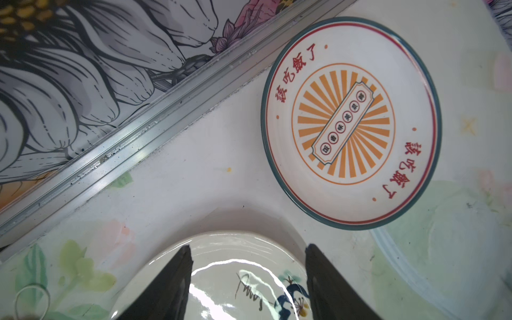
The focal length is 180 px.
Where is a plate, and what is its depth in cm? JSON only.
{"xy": [351, 112], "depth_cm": 19.9}
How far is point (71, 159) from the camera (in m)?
0.170
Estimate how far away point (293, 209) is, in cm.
19.2
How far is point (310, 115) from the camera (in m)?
0.191
